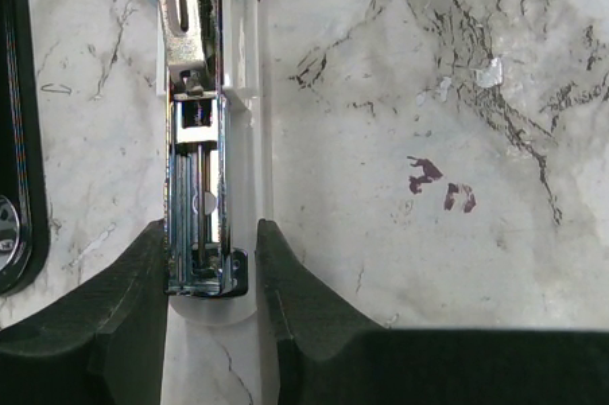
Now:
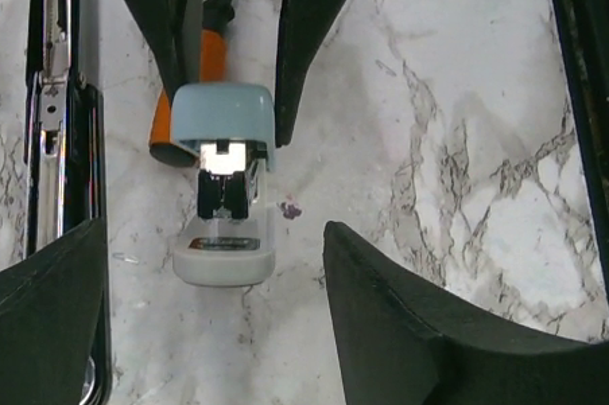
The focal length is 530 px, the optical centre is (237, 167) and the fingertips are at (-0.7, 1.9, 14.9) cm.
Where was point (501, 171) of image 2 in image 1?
out of view
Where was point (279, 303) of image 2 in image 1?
[244, 115]
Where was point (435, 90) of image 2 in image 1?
out of view
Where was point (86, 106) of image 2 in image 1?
out of view
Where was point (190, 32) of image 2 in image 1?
out of view
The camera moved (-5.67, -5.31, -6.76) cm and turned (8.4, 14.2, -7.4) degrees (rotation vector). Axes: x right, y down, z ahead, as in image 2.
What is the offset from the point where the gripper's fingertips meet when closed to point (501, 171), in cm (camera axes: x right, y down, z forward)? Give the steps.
Same point in image 1: out of view, so can't triangulate
Estimated depth ≈ 24.9 cm
Right of the camera = (x - centre x) × depth / focal length = (501 - 237) × 24.9 / 530 = 12.4 cm
Down from the camera = (y - centre y) × depth / focal length = (171 - 167) × 24.9 / 530 = 0.2 cm
Offset = (right, down, depth) - fingertips = (12.4, 0.2, 24.9) - (-0.7, 1.9, 14.9) = (13.1, -1.7, 10.0) cm
If I closed now, would that point be between the fingertips? no
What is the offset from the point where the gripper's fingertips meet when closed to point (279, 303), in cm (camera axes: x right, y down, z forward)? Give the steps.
Same point in image 1: (244, 115)
Lens distortion: small
With the camera's turn undone = (244, 115) rotated by (-8.4, -14.2, 7.4) degrees = (112, 185)
Disparity in x = 112 - 279 = -167 px
Pixels from centre = 112 - 237 = -125 px
Depth = (focal length × move right - pixels from centre × move ahead) / disparity = (530 × (-5.67) - (-125) × (-6.76)) / (-167) = (-3005.1 - 845) / (-167) = -3850.1 / (-167) = 23.1 cm
Right of the camera = (x - centre x) × depth / focal length = (279 - 237) × 23.1 / 530 = 1.8 cm
Down from the camera = (y - centre y) × depth / focal length = (303 - 167) × 23.1 / 530 = 5.9 cm
Offset = (right, down, depth) - fingertips = (1.8, 5.9, 23.1) - (-0.7, 1.9, 14.9) = (2.5, 4.0, 8.2) cm
If I closed now, would that point be between the fingertips? no
